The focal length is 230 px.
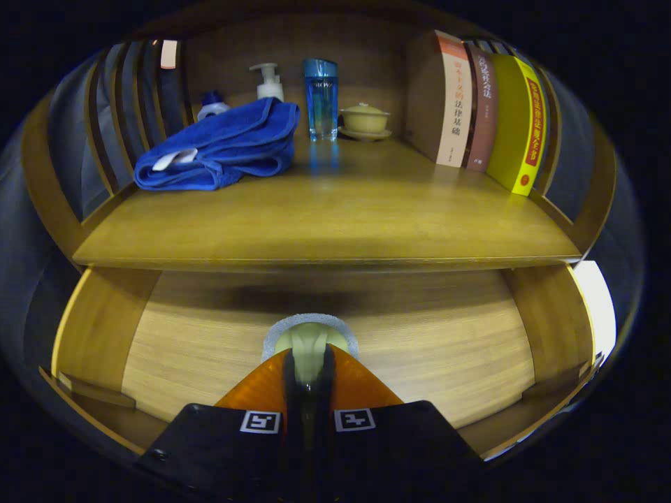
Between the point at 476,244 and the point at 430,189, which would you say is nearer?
the point at 476,244

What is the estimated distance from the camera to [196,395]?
148 millimetres

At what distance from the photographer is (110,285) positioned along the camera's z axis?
156mm

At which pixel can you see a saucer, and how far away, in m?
(366, 135), 0.339 m

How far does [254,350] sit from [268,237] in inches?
5.32

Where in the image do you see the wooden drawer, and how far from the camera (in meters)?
[426,335], 0.214 meters

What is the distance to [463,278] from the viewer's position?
0.274m

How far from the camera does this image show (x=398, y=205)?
0.596 ft

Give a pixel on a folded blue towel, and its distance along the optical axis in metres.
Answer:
(219, 150), 0.185 metres

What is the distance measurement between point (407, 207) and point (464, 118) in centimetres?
21.3

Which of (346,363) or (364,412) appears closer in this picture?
(364,412)

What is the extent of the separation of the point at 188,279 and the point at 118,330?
0.417ft

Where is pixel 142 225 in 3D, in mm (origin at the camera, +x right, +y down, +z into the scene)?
(-181, -32, 159)

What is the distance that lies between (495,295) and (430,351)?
5.68 inches

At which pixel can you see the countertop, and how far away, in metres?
(328,223), 0.159 metres

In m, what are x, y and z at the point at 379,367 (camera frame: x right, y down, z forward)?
(0.046, 0.124, 0.189)

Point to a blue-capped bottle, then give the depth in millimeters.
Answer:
[212, 105], 293 millimeters

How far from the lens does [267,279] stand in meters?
0.257

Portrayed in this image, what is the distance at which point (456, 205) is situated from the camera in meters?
0.191

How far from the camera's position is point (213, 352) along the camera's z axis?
18.7 cm

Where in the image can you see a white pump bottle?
(269,80)

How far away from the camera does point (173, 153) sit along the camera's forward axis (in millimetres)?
174
